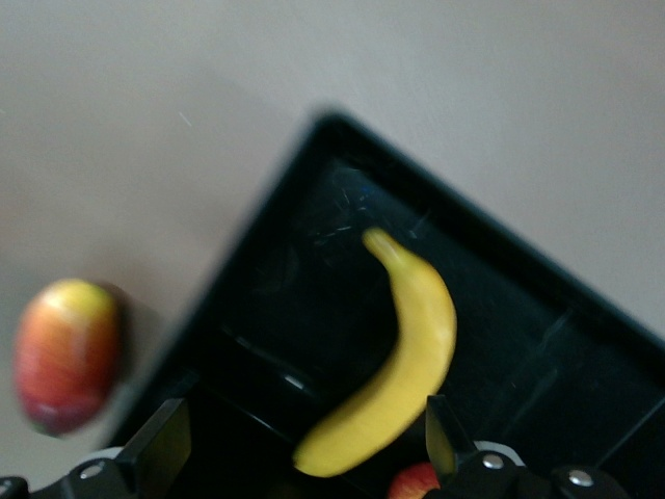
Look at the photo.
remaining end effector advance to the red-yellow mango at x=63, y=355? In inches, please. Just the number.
4.5
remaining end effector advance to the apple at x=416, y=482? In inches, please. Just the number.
5.2
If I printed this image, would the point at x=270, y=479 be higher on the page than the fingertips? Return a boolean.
false
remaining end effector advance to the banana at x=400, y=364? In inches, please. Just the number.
4.3
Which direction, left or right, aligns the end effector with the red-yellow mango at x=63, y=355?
left
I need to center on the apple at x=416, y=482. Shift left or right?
right
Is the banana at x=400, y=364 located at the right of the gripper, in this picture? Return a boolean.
true
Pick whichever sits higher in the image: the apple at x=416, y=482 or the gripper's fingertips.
the gripper's fingertips
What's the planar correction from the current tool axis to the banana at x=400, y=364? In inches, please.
right by 2.1, then down by 0.9
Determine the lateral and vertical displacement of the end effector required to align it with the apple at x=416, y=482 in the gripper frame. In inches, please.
right by 2.8, then down by 4.9
